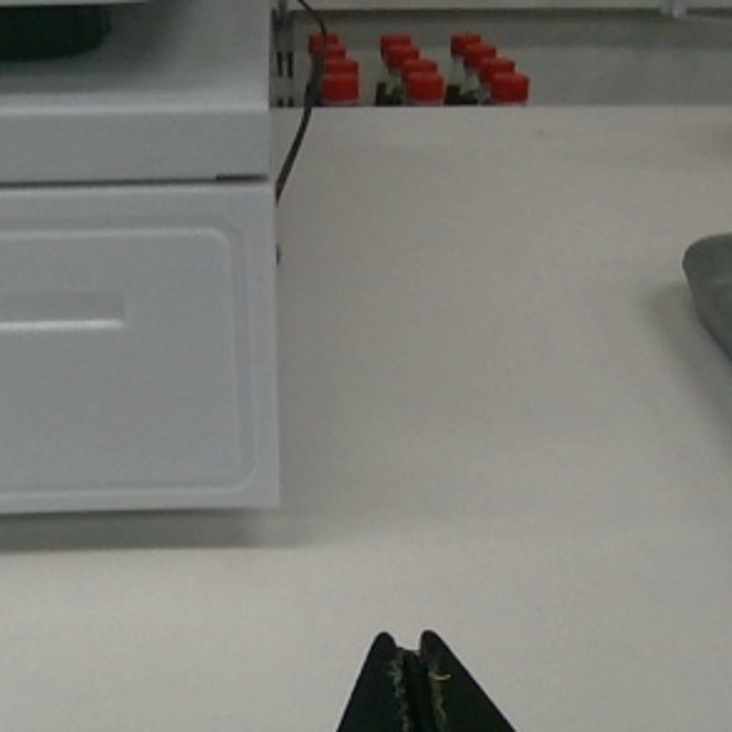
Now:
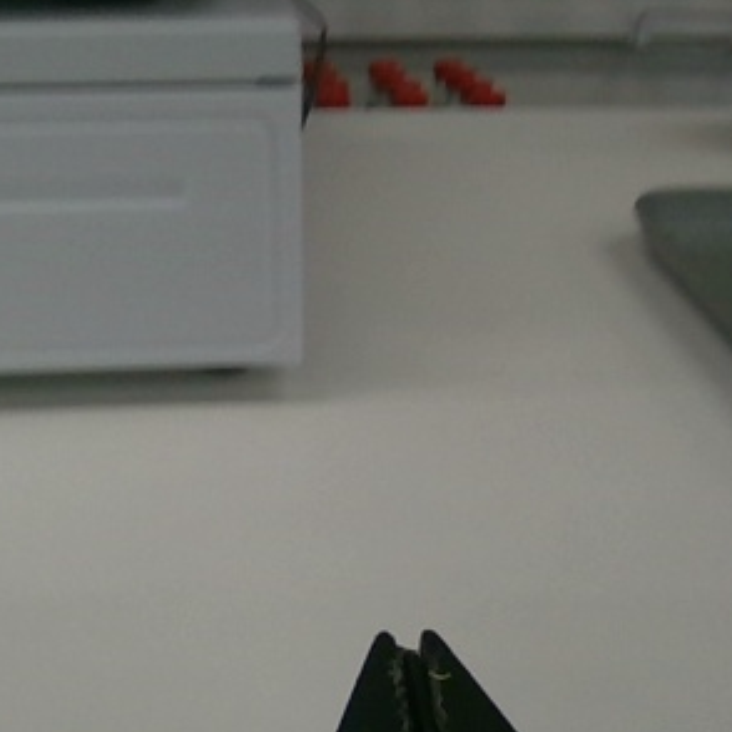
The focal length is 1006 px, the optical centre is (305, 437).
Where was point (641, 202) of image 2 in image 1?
[691, 253]
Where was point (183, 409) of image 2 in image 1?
[135, 552]
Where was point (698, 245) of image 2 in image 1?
out of view
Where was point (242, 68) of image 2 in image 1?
[198, 158]
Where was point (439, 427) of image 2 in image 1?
[448, 580]
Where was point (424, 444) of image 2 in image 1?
[428, 609]
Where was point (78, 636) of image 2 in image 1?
out of view
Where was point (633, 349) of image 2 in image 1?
[683, 455]
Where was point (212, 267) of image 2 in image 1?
[166, 395]
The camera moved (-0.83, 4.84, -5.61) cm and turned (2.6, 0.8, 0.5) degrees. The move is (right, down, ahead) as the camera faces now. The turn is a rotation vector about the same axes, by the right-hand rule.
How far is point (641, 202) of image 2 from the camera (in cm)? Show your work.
Match in image 1: (691, 253)
Lens distortion: small
With the camera's turn undone = (691, 253) rotated by (-2.6, -0.8, -0.5) degrees = (671, 297)
Shift in y = 297 - 202 = 95 px
Pixels from centre = 297 - 437 = -140 px
Depth = (focal length · move down - pixels from centre · move ahead) / shift = (1006 · 4.84 - (-140) · (-5.61)) / 95 = (4869.04 - 785.4) / 95 = 4083.64 / 95 = 43.0 cm
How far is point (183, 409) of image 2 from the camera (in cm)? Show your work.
Match in image 1: (135, 552)
Lens distortion: small
With the camera's turn undone = (135, 552) rotated by (-2.6, -0.8, -0.5) degrees = (121, 600)
Shift in y = 600 - 409 = 191 px
Pixels from centre = 600 - 437 = 163 px
Depth = (focal length · move down - pixels from centre · move ahead) / shift = (1006 · 4.84 - 163 · (-5.61)) / 191 = (4869.04 - (-914.43)) / 191 = 5783.47 / 191 = 30.3 cm
